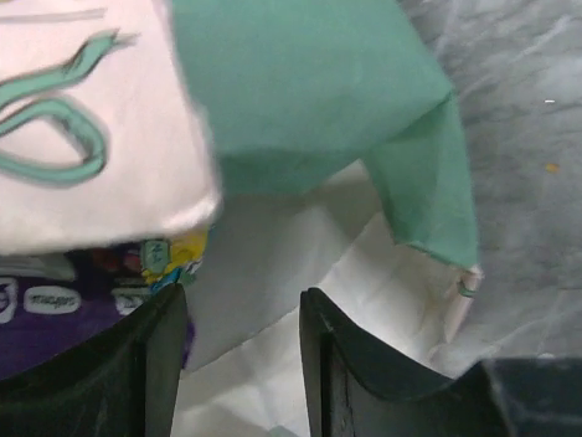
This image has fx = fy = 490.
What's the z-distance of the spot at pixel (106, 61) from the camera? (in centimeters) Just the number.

11

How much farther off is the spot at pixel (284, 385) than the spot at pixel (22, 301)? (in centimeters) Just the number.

9

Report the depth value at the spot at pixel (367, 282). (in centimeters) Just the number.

20

